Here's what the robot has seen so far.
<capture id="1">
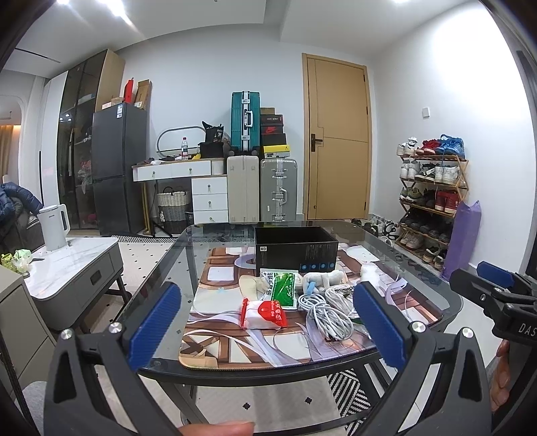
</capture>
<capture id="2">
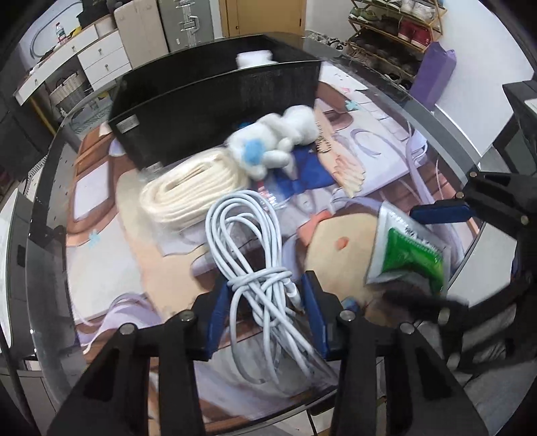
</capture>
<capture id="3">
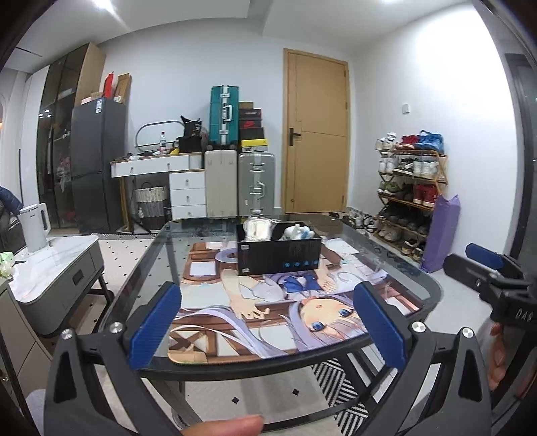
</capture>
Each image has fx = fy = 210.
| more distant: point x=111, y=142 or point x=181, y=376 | point x=111, y=142 |
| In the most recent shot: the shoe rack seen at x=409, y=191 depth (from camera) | 1.44 metres |
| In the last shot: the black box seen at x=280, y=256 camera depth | 0.41 metres |
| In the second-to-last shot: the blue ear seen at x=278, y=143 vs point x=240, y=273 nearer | point x=240, y=273 |
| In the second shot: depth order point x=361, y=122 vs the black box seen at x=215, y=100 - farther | point x=361, y=122 |
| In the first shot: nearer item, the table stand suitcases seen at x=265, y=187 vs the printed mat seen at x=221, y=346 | the printed mat |
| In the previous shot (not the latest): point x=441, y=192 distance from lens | 0.16 metres |
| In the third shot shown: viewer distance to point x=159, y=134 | 1.92 metres |
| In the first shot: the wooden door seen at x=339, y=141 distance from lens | 2.30 metres |
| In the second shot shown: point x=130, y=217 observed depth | 0.15 metres |
